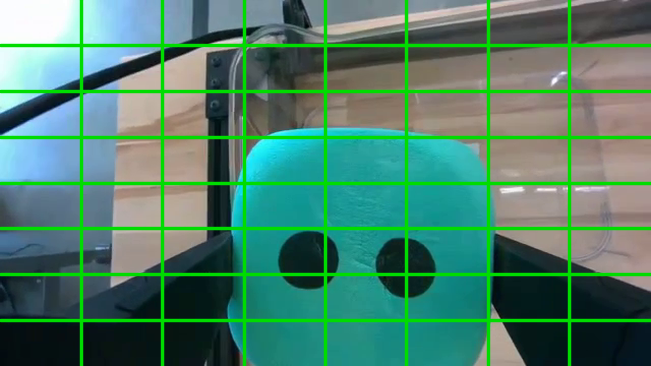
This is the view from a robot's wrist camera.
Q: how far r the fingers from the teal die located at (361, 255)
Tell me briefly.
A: Right now, the teal die located at (361, 255) is 2.0cm from the gripper tips.
